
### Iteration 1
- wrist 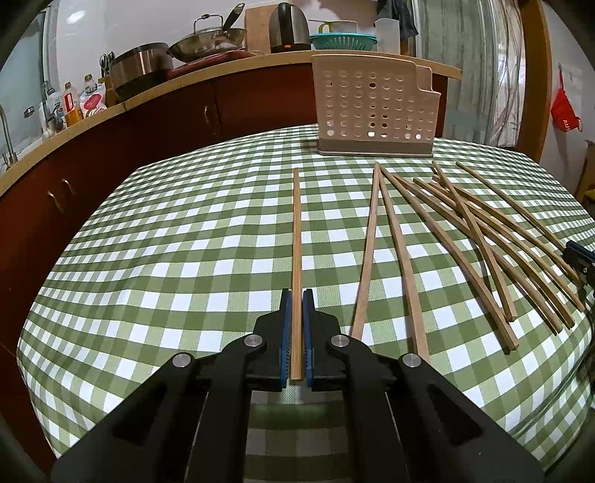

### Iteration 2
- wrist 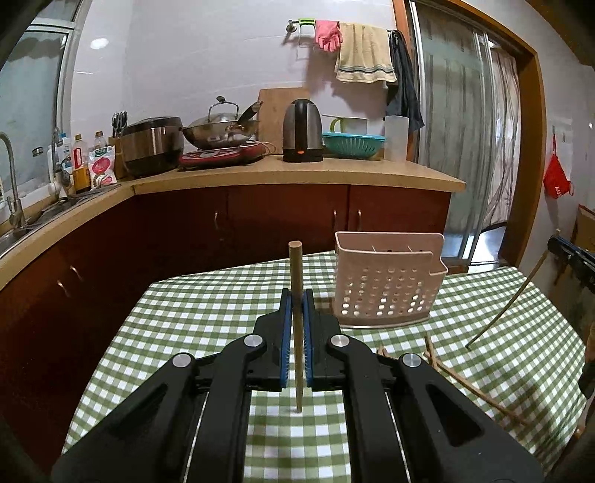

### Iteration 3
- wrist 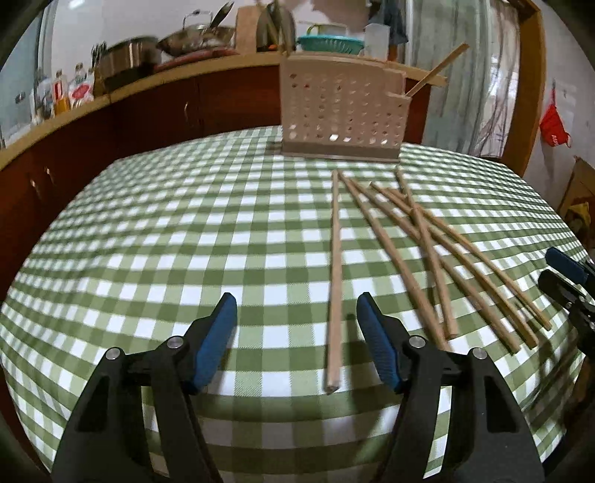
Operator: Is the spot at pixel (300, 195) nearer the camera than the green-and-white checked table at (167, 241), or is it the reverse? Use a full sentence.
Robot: Weighing the spot at pixel (300, 195) against the green-and-white checked table at (167, 241) for camera distance, the nearer is the green-and-white checked table at (167, 241).
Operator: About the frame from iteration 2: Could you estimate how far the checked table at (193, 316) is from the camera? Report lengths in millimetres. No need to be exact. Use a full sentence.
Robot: The estimated depth of the checked table at (193, 316) from the camera is 372 mm.
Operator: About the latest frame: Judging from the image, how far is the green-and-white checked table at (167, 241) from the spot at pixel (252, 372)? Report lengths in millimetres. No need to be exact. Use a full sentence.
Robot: In the real scene, the green-and-white checked table at (167, 241) and the spot at pixel (252, 372) are separated by 135 mm, point to point.
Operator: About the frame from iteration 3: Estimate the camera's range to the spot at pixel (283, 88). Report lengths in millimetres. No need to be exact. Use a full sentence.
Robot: In camera coordinates, the spot at pixel (283, 88) has a depth of 253 mm.
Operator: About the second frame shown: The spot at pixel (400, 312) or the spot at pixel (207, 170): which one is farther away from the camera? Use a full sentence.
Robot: Looking at the spot at pixel (400, 312) and the spot at pixel (207, 170), the one further back is the spot at pixel (207, 170).
